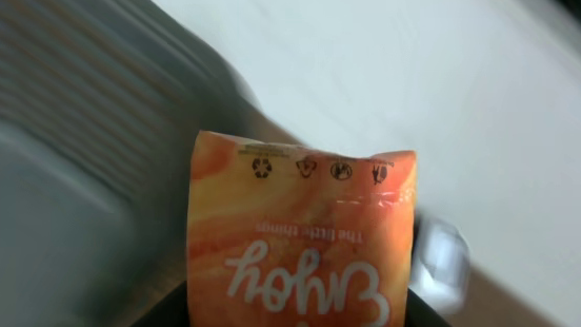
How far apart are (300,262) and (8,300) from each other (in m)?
0.380

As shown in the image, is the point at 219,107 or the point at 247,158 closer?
the point at 247,158

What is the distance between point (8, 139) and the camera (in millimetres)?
372

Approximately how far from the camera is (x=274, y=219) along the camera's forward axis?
68mm

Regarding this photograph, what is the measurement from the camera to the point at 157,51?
540 millimetres

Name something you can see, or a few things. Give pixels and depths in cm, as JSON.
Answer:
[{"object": "orange snack packet", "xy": [301, 239], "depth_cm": 6.6}]

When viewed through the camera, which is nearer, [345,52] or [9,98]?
[9,98]

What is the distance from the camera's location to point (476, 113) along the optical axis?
1.517ft

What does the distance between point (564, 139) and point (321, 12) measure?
0.360 metres

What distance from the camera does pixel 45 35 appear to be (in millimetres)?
448

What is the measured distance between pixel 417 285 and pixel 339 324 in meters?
0.526

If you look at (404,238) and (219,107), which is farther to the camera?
(219,107)

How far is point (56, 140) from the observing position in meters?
0.403

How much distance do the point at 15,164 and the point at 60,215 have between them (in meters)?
0.075

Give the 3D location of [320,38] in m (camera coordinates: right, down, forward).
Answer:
(0.041, -0.170, 0.467)

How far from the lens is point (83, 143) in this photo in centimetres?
42.3

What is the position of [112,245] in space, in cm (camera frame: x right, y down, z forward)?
(-20.5, 9.4, 38.9)

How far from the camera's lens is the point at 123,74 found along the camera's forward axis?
1.644 ft
